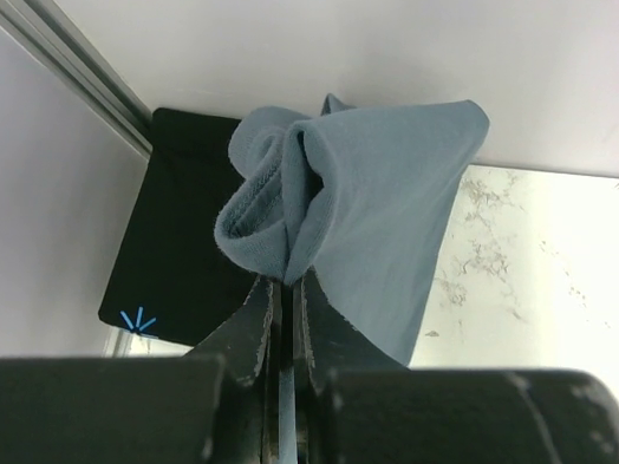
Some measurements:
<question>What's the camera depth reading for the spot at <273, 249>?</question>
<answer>Around 12.3 cm</answer>
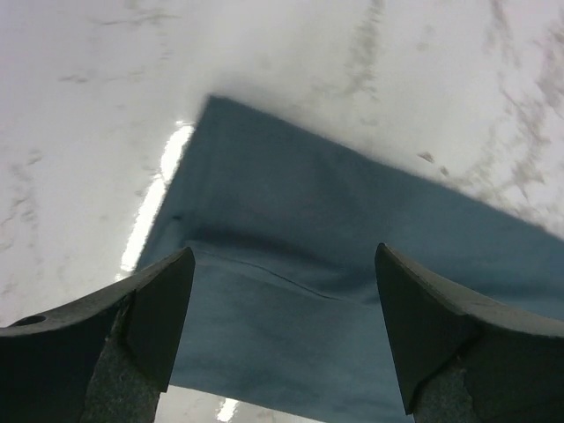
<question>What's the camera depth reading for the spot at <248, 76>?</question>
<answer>Around 23.5 cm</answer>
